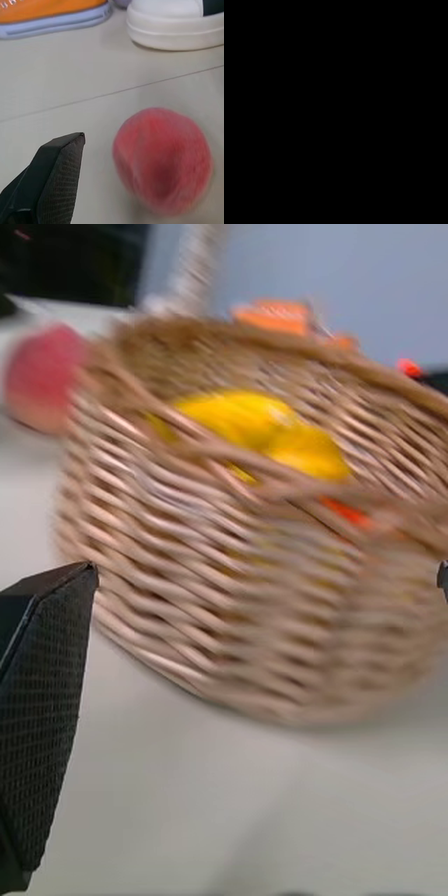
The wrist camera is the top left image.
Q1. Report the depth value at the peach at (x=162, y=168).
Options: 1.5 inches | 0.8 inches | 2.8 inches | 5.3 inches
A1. 5.3 inches

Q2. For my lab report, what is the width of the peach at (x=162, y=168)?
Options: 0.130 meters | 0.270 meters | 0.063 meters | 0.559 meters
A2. 0.063 meters

